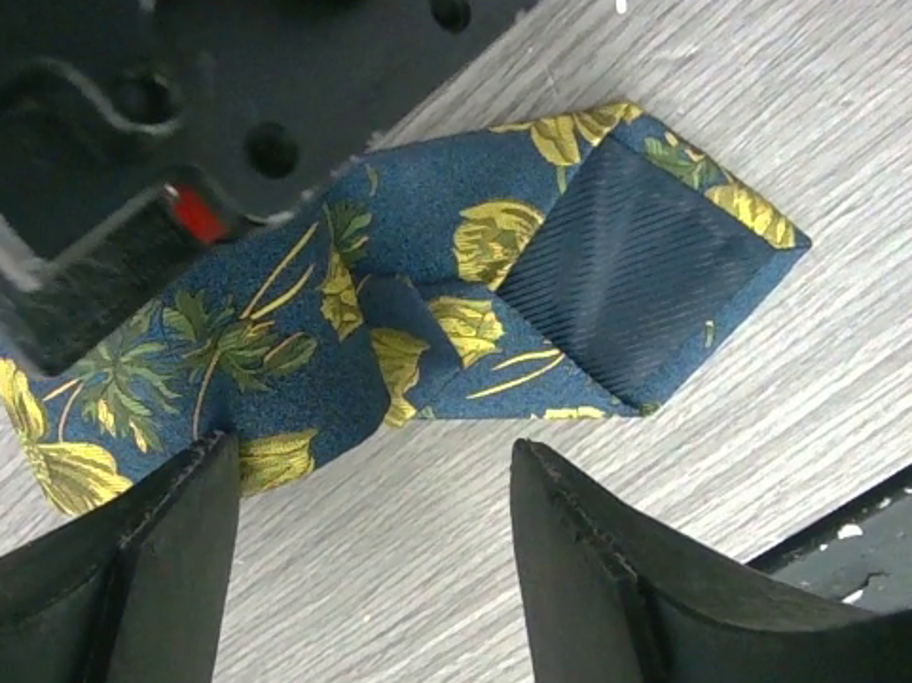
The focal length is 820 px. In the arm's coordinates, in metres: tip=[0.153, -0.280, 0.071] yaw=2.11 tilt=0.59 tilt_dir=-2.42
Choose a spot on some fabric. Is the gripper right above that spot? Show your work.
Fabric: pixel (516, 276)
Going straight down, the gripper lands at: (385, 410)
Error right in the image ≈ 0.027 m
Error up in the image ≈ 0.025 m
Image right, in the arm's axes = (cos(yaw), sin(yaw)) = (cos(2.11), sin(2.11)) = (-0.513, 0.858)
Image up, in the arm's axes = (-sin(yaw), cos(yaw)) = (-0.858, -0.513)
Move = error right × image right + error up × image up = 0.027 × (-0.513, 0.858) + 0.025 × (-0.858, -0.513) = (-0.035, 0.010) m
Target = tip + move = (0.153, -0.280) + (-0.035, 0.010) = (0.118, -0.270) m
Distance to move = √((-0.035)² + 0.010²) = 0.036 m
Lined up (within 0.02 m)? 0.036 ≥ 0.02, so no
